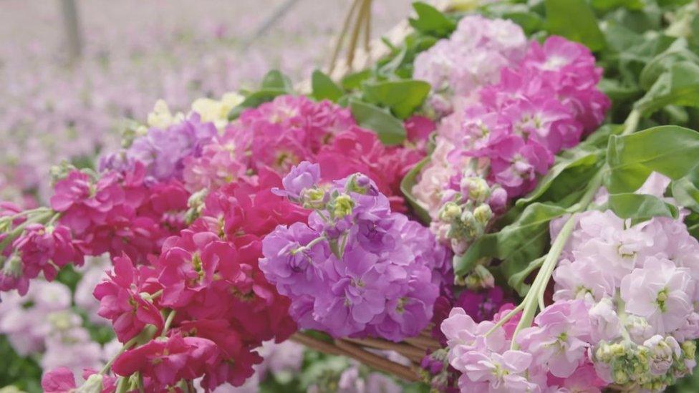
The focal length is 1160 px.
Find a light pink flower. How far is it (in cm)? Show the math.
Location: (659, 294)
Opposite edges: (633, 271), (686, 318)
Size in the image = sqrt((686 - 633)^2 + (318 - 271)^2) = 71 px
Physical size ≈ 4.2 cm
Depth = focal length * physical size / size in the image = 1160 * 4.2 / 71 = 68.6 cm
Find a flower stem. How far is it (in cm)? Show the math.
Location: (559, 243)
Opposite edges: (512, 348), (634, 109)
Size in the image = sqrt((634 - 512)^2 + (348 - 109)^2) = 268 px
Physical size ≈ 16.9 cm
Depth = focal length * physical size / size in the image = 1160 * 16.9 / 268 = 73.1 cm
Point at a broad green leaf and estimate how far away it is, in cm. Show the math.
Location: (513, 241)
Opposite edges: (457, 274), (566, 210)
Size in the image = sqrt((566 - 457)^2 + (274 - 210)^2) = 126 px
Physical size ≈ 8.6 cm
Depth = focal length * physical size / size in the image = 1160 * 8.6 / 126 = 79.2 cm
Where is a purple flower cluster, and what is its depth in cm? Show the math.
Location: (510, 137)
Opposite edges: (432, 229), (589, 51)
Size in the image = sqrt((589 - 432)^2 + (229 - 51)^2) = 237 px
Physical size ≈ 17.1 cm
Depth = focal length * physical size / size in the image = 1160 * 17.1 / 237 = 83.7 cm
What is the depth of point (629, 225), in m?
0.727
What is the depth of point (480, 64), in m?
0.962
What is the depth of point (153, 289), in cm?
72.0
